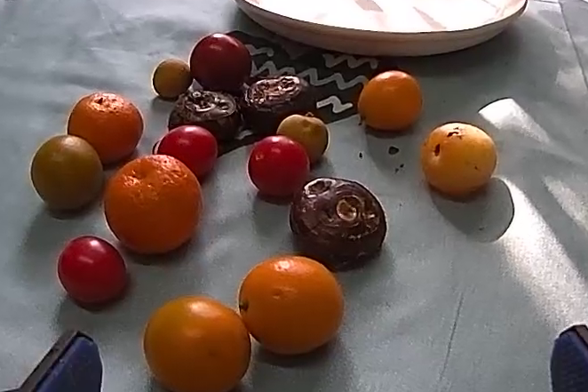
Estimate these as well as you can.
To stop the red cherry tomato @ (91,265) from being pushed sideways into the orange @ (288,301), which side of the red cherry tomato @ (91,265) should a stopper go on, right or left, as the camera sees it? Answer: right
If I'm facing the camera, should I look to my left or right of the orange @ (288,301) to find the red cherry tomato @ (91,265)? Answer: right
